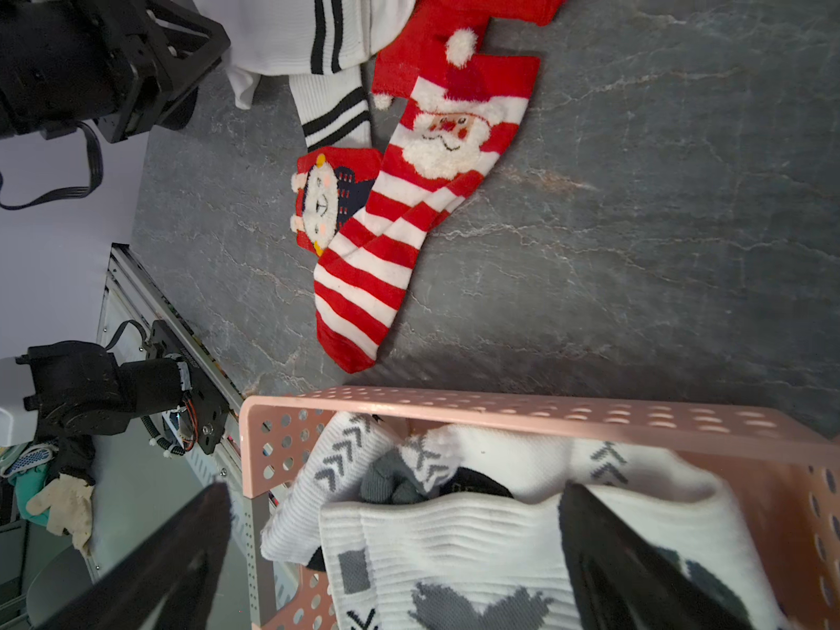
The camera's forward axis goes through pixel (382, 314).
Roughly where is the red Santa-face sock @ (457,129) relative to the camera, in cm? Use x right, y down, z forward for the axes and give x, y, z. (4.2, -10.4, 22.3)
